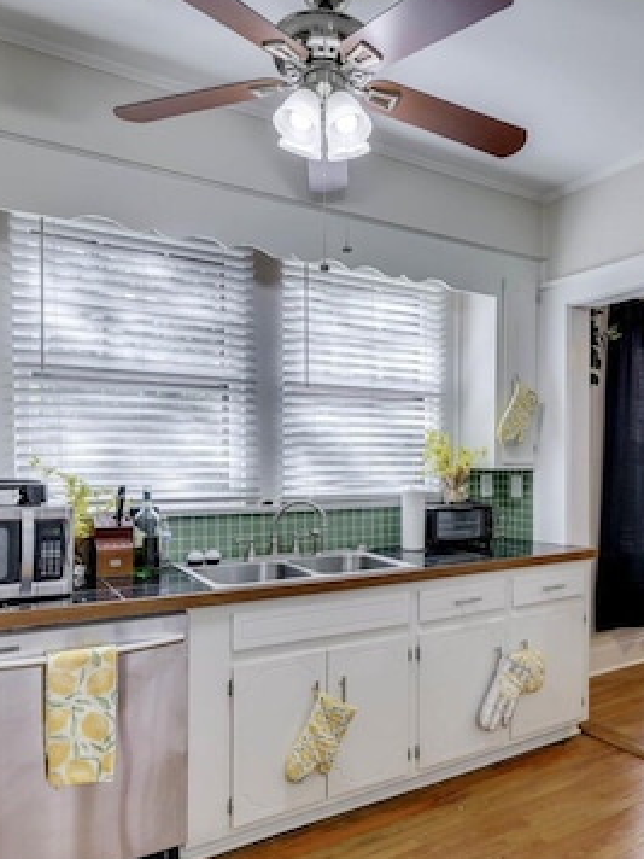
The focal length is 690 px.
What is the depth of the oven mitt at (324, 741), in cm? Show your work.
Edge pixels: (334, 695), (296, 783)
Actual size ~ 33.7 cm
Size in the image = sqrt((334 - 296)**2 + (783 - 695)**2) = 96 px
Depth = focal length * actual size / size in the image = 690 * 33.7 / 96 = 242.2 cm
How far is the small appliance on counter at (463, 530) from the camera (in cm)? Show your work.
Edge pixels: (424, 527), (493, 527)
Actual size ~ 32.1 cm
Size in the image = 493 - 424 = 69 px
Depth = focal length * actual size / size in the image = 690 * 32.1 / 69 = 321.0 cm
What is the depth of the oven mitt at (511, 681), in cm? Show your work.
Edge pixels: (525, 640), (491, 732)
Actual size ~ 41.5 cm
Size in the image = sqrt((525 - 491)**2 + (732 - 640)**2) = 98 px
Depth = focal length * actual size / size in the image = 690 * 41.5 / 98 = 292.2 cm
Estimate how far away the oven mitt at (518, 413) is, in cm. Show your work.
Edge pixels: (530, 386), (506, 445)
Actual size ~ 32.6 cm
Size in the image = sqrt((530 - 506)**2 + (445 - 386)**2) = 64 px
Depth = focal length * actual size / size in the image = 690 * 32.6 / 64 = 351.5 cm
